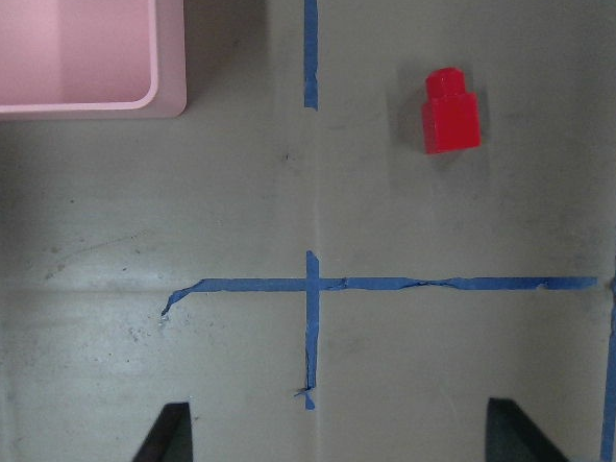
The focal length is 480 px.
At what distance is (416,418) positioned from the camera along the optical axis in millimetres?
389

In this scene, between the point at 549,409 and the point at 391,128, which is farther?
the point at 549,409

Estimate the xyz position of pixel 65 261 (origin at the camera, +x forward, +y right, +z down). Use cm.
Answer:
(37.5, -18.9, 2.4)

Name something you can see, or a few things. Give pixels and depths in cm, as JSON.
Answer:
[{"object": "red block", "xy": [450, 112], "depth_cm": 33.1}]

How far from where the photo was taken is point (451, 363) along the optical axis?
15.13 inches

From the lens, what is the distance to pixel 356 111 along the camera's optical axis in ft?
1.192

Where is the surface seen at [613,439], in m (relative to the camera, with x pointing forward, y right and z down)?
(0.392, 0.247, 0.169)

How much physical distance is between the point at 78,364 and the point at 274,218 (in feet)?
0.645

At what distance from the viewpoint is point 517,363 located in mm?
385

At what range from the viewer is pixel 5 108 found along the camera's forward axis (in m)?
0.261

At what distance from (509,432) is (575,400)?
31.6 cm

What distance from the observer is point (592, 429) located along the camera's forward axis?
1.282 feet

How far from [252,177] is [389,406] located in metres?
0.211

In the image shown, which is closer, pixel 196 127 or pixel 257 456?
pixel 196 127

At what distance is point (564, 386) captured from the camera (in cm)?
38.7

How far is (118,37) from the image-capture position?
13.98 inches

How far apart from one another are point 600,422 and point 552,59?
0.943 feet
